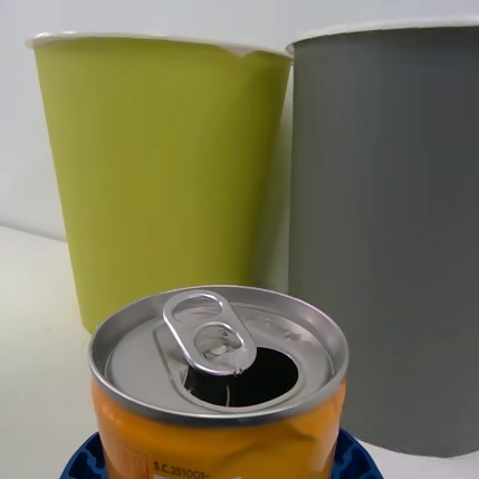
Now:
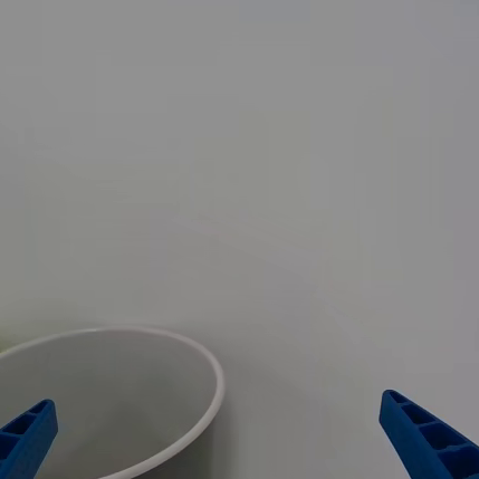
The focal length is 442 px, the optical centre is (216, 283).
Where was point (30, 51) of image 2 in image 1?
out of view
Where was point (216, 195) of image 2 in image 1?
out of view
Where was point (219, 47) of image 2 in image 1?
out of view
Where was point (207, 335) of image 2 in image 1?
out of view
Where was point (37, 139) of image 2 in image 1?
out of view
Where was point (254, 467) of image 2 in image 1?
out of view
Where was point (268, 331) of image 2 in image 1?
out of view
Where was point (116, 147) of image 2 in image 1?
out of view
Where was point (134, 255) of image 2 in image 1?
out of view
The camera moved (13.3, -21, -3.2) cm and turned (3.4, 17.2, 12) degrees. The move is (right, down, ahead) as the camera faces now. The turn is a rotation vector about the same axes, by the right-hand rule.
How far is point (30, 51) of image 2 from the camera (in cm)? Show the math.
Same point in image 1: out of view, so can't triangulate
Depth by eye ≈ 35.1 cm
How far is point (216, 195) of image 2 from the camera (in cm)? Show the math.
Same point in image 1: out of view, so can't triangulate
Depth by eye ≈ 36.1 cm
